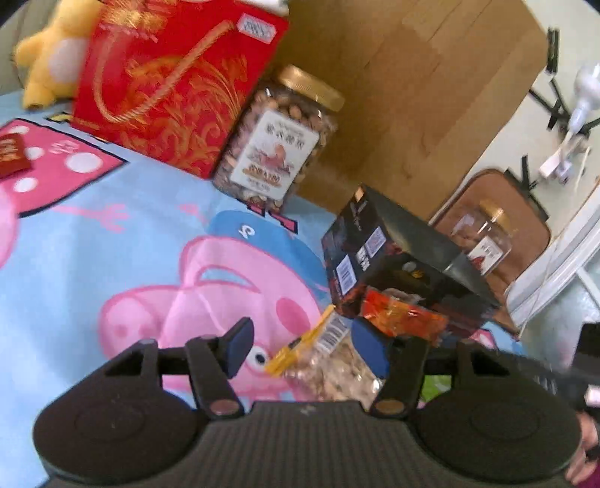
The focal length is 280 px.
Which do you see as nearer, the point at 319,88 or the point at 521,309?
the point at 319,88

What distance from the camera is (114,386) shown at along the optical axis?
5.7 cm

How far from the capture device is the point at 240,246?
0.800ft

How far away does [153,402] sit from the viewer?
0.180ft

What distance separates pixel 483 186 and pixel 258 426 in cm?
55.1

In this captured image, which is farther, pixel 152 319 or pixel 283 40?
pixel 283 40

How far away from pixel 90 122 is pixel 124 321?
258 millimetres

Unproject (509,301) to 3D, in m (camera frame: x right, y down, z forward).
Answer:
(0.576, 0.122, 0.638)

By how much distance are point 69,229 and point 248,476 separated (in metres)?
0.203

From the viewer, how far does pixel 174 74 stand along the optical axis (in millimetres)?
211

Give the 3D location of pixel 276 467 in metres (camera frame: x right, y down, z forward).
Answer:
(-0.006, 0.039, 0.041)

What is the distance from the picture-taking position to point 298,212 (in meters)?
0.356

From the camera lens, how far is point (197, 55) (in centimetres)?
20.1

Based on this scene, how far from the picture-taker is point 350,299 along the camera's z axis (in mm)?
244

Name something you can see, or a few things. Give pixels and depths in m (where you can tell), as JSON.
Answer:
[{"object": "clear nut packet", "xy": [330, 369]}, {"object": "dark box", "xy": [390, 262], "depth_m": 0.218}]

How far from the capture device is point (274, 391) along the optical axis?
0.162 meters

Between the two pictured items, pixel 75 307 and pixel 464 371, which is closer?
pixel 464 371

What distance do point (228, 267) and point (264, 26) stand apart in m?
0.226
